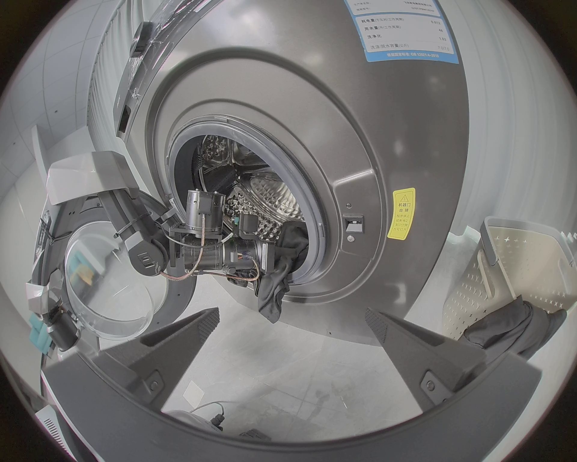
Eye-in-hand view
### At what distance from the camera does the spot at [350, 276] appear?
216mm

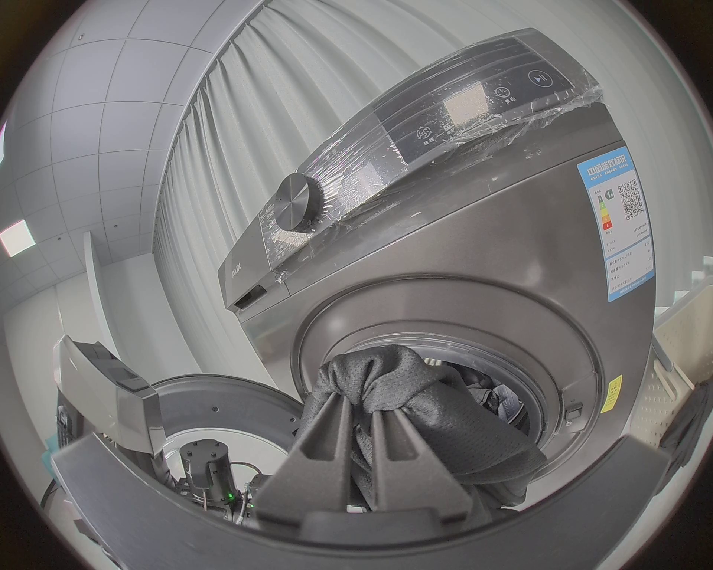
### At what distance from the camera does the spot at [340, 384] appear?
74mm

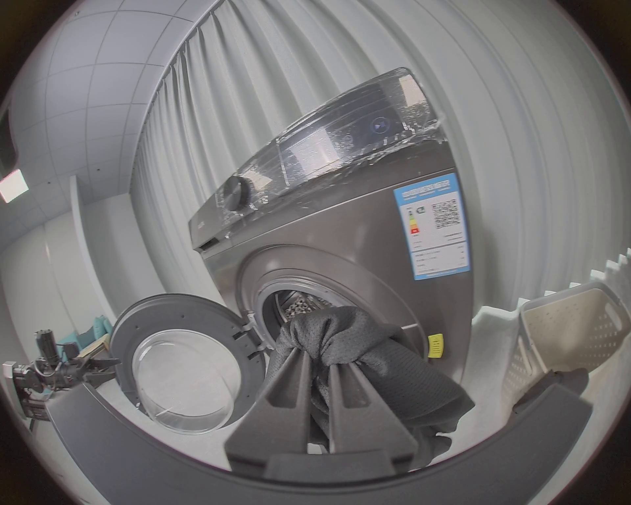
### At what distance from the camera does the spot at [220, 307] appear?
406mm

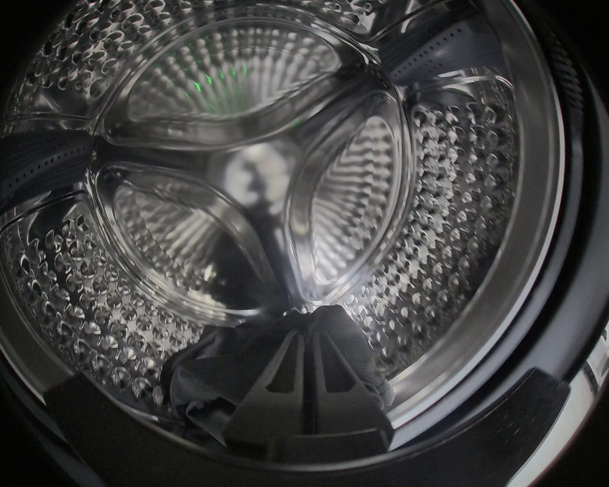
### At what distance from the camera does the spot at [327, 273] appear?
288mm

